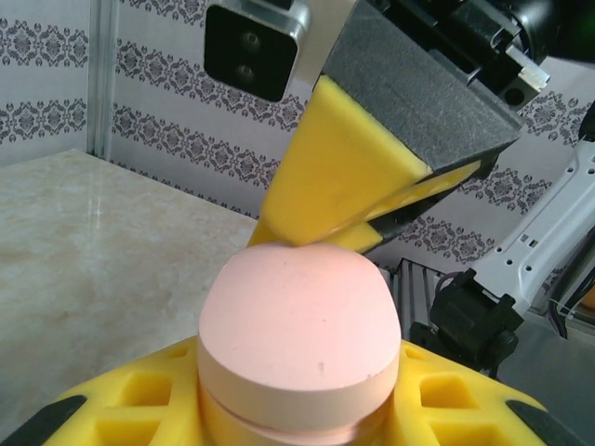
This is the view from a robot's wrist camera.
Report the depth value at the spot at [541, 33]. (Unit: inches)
about 6.6 in
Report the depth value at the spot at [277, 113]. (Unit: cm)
about 71.8 cm
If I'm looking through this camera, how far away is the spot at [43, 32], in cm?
about 64.0 cm
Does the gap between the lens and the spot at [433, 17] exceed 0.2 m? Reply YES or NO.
NO
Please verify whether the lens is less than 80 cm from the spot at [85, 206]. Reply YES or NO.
YES
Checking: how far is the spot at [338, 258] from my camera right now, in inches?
about 3.5 in
